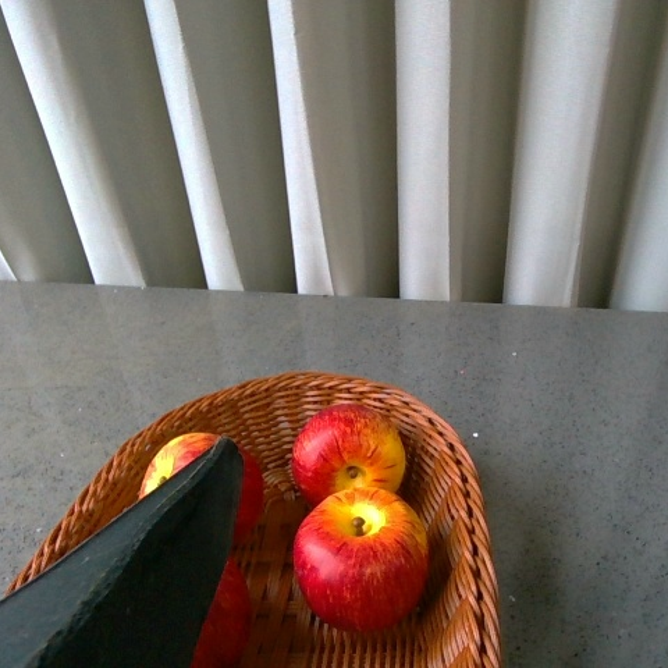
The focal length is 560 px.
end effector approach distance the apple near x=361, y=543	110 millimetres.
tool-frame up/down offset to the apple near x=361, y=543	153 millimetres down.
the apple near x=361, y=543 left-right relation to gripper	Left.
